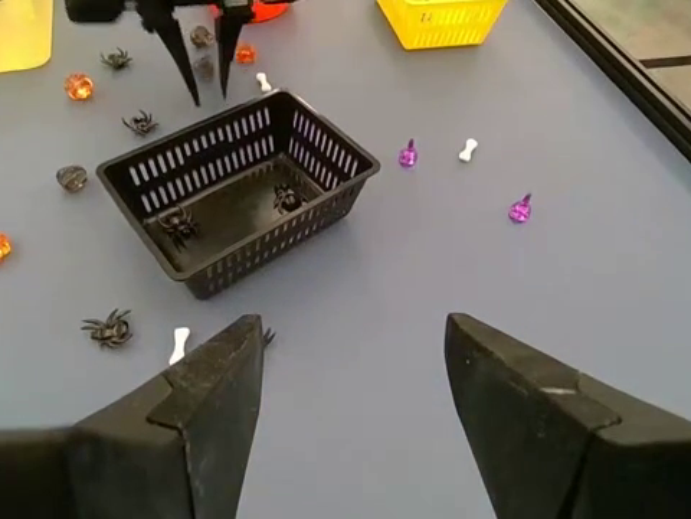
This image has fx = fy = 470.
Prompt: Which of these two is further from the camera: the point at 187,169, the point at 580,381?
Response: The point at 187,169.

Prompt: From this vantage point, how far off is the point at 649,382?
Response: 11.7 inches.

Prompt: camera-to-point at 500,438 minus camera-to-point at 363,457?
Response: -6.7 inches.

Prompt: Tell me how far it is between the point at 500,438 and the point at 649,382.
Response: 10.6 inches.

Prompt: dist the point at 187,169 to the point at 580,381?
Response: 12.2 inches.

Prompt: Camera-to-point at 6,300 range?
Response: 11.4 inches.

